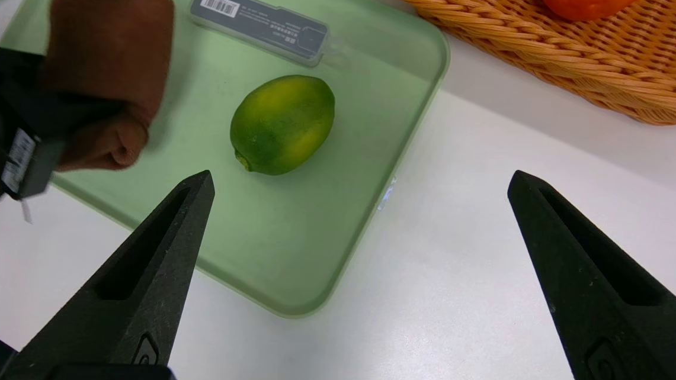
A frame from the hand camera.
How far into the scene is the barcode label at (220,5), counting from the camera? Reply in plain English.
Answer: Somewhere near 335 millimetres.
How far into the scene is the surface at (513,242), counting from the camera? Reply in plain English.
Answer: Somewhere near 307 millimetres.
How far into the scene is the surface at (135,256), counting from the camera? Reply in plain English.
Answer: Somewhere near 81 millimetres.
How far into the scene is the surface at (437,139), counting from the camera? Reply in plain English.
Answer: Somewhere near 324 millimetres.
